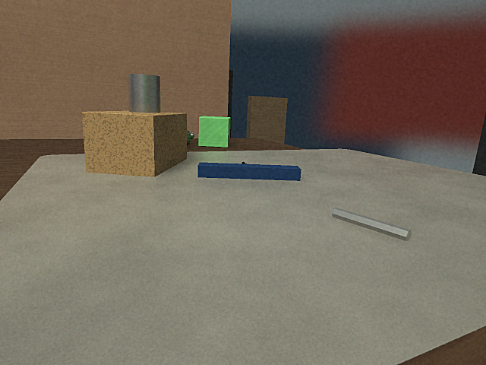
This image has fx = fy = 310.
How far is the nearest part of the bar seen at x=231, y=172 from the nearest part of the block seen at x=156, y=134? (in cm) 3 cm
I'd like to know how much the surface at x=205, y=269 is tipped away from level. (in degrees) 0 degrees
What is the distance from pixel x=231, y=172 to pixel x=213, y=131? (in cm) 22 cm
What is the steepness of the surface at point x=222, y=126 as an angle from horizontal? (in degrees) 90 degrees
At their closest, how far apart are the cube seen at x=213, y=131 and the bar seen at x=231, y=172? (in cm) 19 cm
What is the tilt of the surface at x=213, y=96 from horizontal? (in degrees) 90 degrees
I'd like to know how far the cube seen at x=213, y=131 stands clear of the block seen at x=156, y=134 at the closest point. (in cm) 12 cm
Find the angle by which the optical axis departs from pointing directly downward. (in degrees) 76 degrees
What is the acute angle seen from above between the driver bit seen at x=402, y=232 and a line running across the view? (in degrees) 48 degrees
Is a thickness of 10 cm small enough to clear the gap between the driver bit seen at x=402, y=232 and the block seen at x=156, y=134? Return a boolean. true
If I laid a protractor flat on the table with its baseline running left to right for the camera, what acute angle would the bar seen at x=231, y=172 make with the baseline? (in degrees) 3 degrees
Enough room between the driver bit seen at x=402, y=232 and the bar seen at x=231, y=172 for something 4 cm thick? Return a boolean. true
